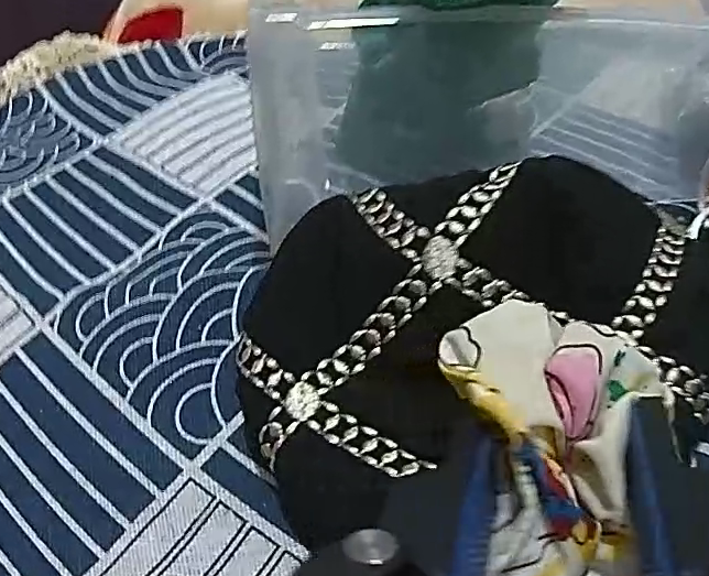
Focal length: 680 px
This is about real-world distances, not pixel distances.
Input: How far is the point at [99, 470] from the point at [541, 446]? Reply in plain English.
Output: The segment joining the point at [99, 470] and the point at [541, 446] has a length of 0.112 meters.
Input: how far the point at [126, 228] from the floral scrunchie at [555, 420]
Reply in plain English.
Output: A string stretched from the point at [126, 228] to the floral scrunchie at [555, 420] would measure 0.171 meters.
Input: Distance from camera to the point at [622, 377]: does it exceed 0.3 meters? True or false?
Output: false
